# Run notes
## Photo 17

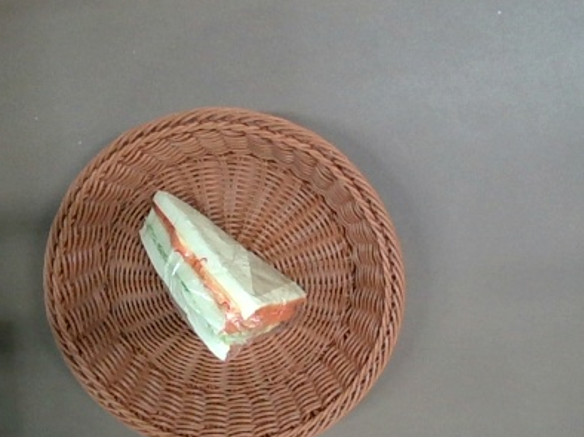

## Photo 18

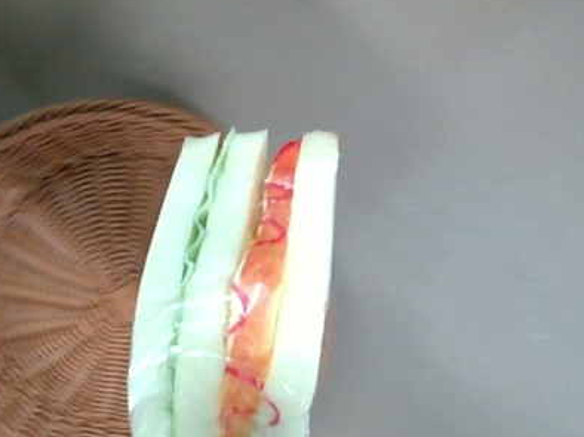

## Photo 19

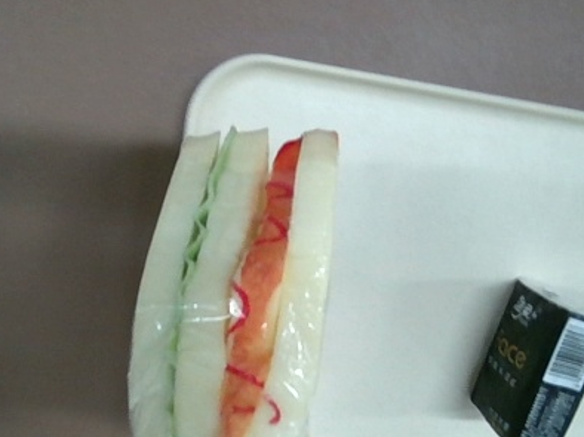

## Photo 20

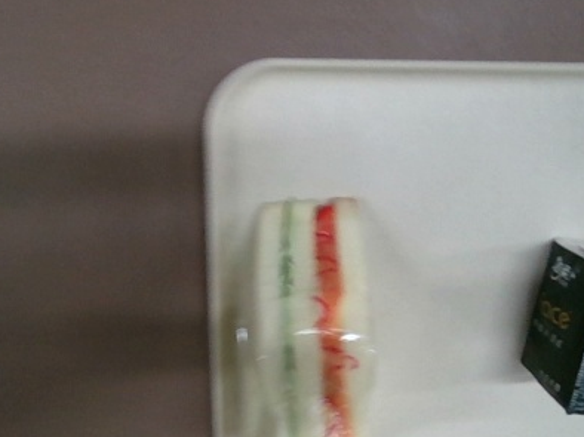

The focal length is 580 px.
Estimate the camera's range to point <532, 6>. 28.5 centimeters
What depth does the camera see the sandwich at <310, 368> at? 24.2 centimeters
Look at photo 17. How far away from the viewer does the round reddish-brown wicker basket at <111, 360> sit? 49.9 centimeters
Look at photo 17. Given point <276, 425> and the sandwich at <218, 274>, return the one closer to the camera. The sandwich at <218, 274>
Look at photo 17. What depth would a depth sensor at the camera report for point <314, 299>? 50.8 centimeters
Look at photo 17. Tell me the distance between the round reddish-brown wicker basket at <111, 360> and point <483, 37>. 42.1 centimeters
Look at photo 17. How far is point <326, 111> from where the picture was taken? 49.3 centimeters
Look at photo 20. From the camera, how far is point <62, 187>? 29.3 centimeters
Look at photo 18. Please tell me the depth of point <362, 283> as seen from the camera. 44.4 centimeters
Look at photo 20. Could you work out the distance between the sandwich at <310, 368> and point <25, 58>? 20.0 centimeters
